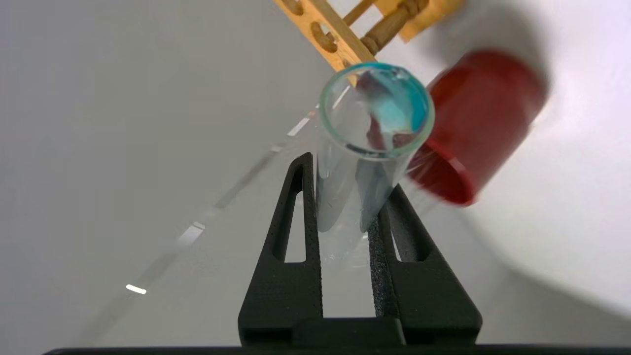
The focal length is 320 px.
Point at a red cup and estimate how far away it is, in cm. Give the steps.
Pixel: (487, 92)
Endpoints: (418, 184), (518, 60)
Size in pixels = sqrt((518 - 418)^2 + (184 - 60)^2) = 159 px
Real size: about 11.2 cm
Distance from the camera = focal length * real size / size in pixels = 320 * 11.2 / 159 = 22.5 cm
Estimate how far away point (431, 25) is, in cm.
25.0
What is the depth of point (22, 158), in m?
0.341
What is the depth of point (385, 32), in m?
0.203
